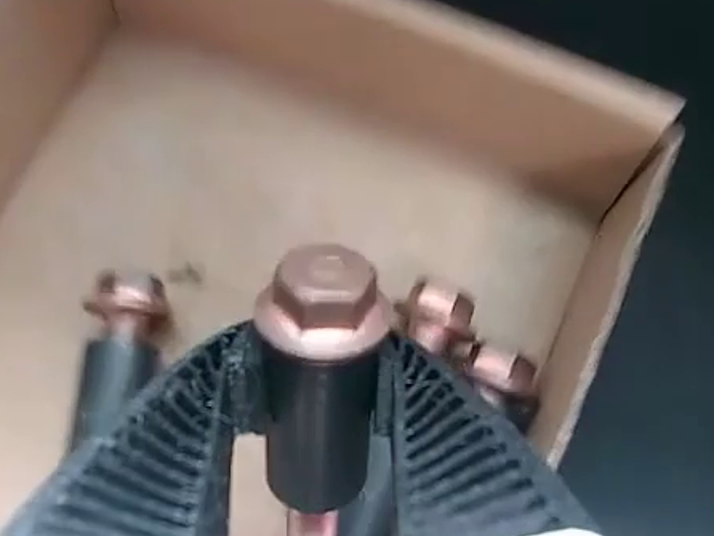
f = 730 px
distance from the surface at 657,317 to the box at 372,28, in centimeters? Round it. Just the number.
10
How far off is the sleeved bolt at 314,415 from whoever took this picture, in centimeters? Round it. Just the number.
12
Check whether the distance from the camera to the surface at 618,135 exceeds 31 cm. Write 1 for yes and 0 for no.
0
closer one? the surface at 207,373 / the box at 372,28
surface at 207,373
